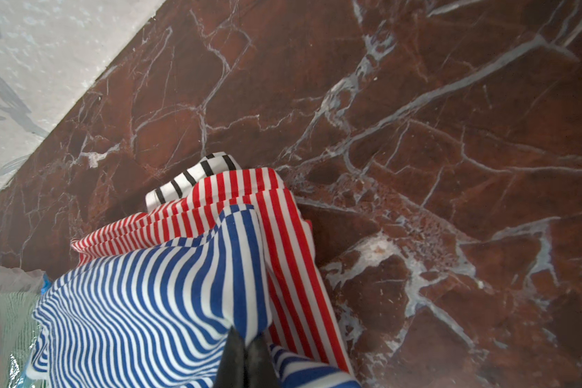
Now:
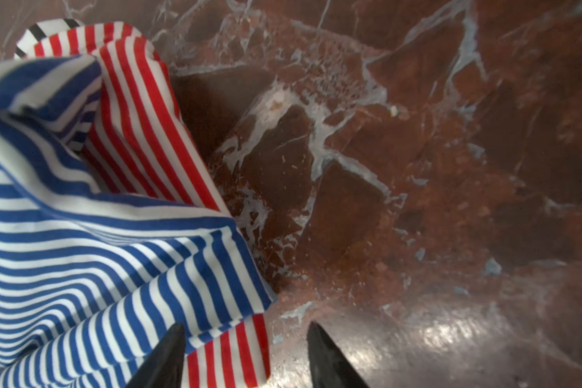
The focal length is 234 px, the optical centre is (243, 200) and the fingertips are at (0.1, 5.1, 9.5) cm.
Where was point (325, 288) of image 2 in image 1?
out of view
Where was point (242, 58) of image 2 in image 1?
[353, 207]
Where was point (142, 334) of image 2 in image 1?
out of view
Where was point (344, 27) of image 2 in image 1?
[442, 212]
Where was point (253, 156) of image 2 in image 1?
[354, 282]
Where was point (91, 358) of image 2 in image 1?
out of view
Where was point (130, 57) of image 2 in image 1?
[283, 210]
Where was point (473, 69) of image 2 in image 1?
[547, 274]
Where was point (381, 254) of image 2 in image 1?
out of view
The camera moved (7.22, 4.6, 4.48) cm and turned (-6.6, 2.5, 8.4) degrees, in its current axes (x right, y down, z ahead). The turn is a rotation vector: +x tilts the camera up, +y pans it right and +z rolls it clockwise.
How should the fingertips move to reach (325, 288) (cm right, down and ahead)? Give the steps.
In image 1: out of view, so can't triangulate
Estimated depth ≈ 12.0 cm
Right of the camera ≈ 4.2 cm
Down from the camera ≈ 4.2 cm
From the fingertips = (right, down, depth) − fingertips = (4.2, 4.2, 12.0) − (0.1, 5.1, 9.5) = (4.1, -0.9, 2.5) cm
Between the fingers? no
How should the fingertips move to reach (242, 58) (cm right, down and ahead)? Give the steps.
In image 1: (353, 207)
Lens distortion: small, but non-square pixels can throw off triangulation
Estimated depth ≈ 12.8 cm
Right of the camera ≈ 0.0 cm
Down from the camera ≈ -7.2 cm
From the fingertips = (right, down, depth) − fingertips = (0.0, -7.2, 12.8) − (0.1, 5.1, 9.5) = (-0.1, -12.3, 3.3) cm
Between the fingers? no
